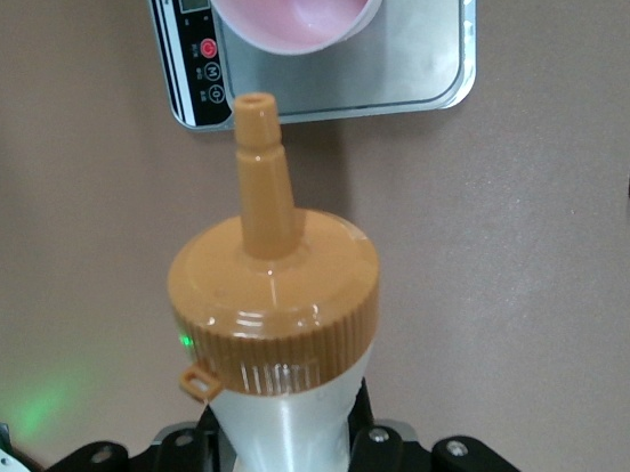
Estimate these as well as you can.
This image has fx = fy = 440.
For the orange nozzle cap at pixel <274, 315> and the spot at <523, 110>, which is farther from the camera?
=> the spot at <523, 110>
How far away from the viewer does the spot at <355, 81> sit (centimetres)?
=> approximately 25.9 centimetres
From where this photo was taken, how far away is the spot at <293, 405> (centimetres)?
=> approximately 10.2 centimetres
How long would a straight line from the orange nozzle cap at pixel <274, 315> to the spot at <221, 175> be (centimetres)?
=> approximately 26.6 centimetres
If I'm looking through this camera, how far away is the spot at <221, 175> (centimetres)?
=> approximately 34.2 centimetres
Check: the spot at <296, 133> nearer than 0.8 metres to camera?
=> yes
